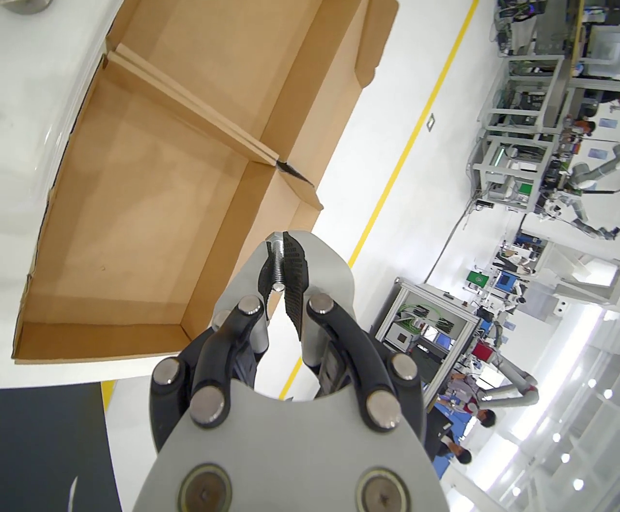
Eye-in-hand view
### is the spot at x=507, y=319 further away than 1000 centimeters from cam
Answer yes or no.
no

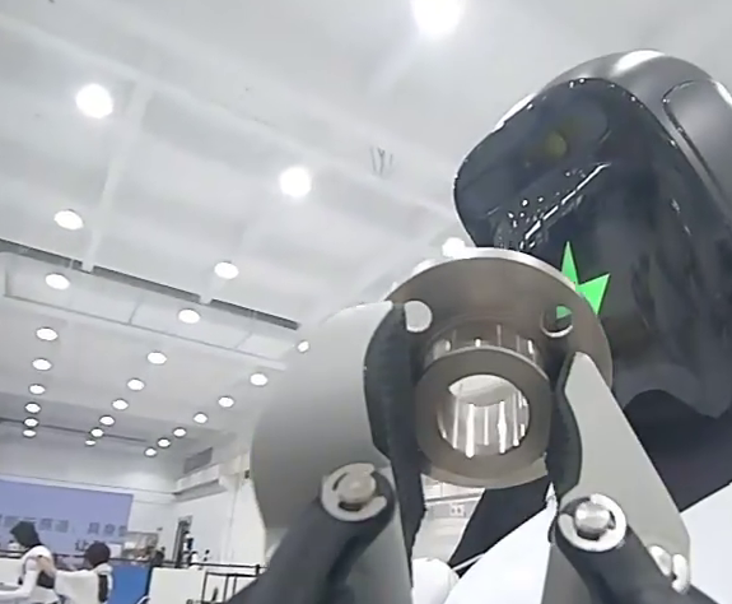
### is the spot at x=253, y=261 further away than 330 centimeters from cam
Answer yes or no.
yes

